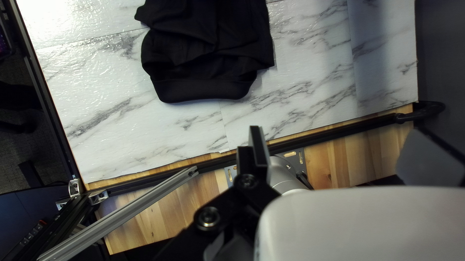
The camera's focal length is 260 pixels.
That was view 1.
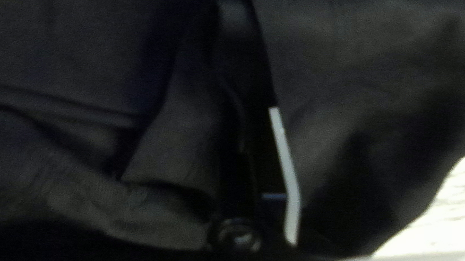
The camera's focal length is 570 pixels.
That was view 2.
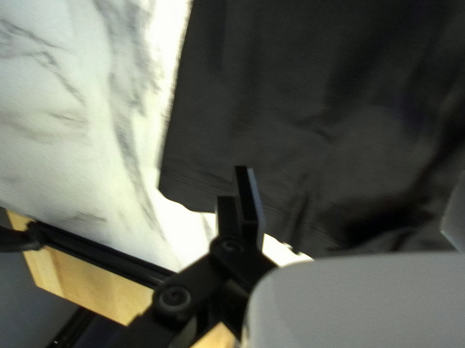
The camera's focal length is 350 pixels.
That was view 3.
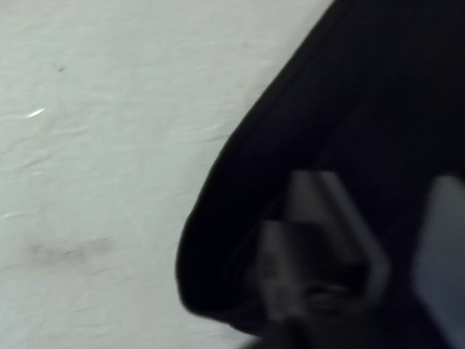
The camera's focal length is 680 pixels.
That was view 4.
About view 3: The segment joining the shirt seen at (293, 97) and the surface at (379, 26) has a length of 48 millimeters.
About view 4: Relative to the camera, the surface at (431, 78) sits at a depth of 220 millimeters.
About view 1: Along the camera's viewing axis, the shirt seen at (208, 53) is 481 millimeters out.
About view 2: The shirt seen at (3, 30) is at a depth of 131 millimeters.
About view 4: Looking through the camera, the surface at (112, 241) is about 226 millimeters away.
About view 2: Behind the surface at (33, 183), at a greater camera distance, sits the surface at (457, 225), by 206 millimeters.
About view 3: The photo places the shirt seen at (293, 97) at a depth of 187 millimeters.
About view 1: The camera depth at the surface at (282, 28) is 522 millimeters.
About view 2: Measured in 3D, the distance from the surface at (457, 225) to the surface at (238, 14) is 278 millimeters.
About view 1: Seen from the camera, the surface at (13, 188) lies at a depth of 1298 millimeters.
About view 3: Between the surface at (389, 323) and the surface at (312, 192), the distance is 147 millimeters.
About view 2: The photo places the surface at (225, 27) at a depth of 139 millimeters.
